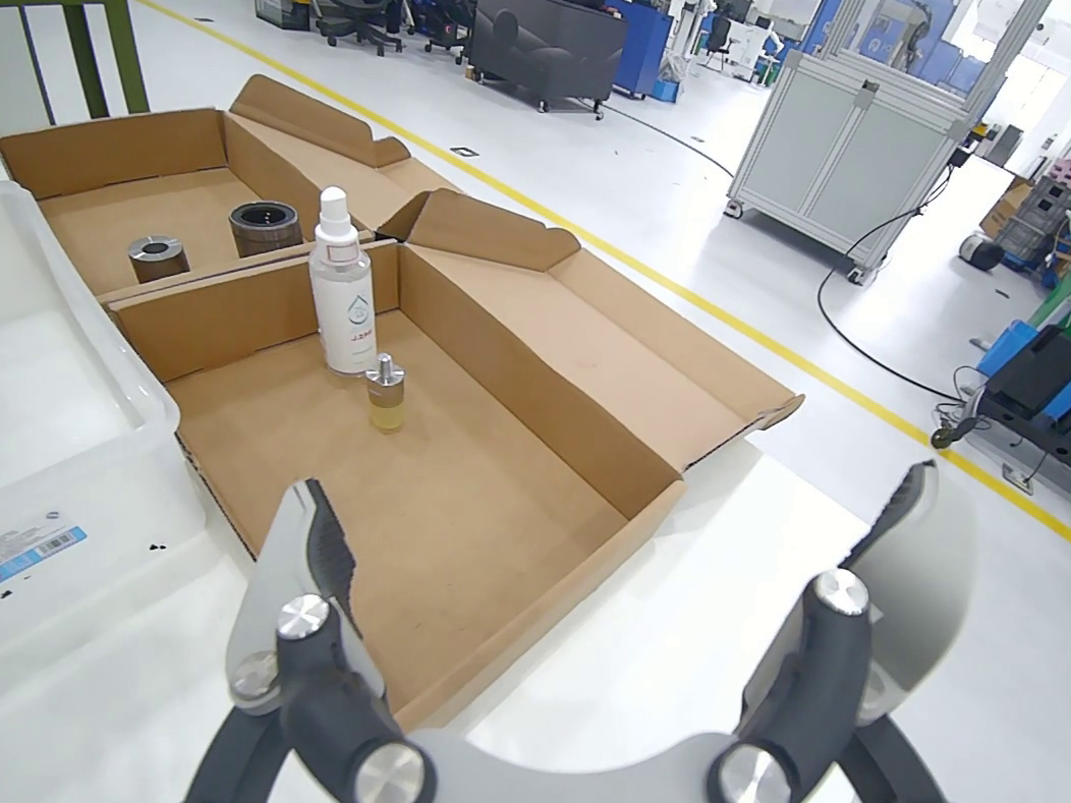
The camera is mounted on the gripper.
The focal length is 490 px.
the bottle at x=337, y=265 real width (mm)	40
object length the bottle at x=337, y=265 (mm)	142
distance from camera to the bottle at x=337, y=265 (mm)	328
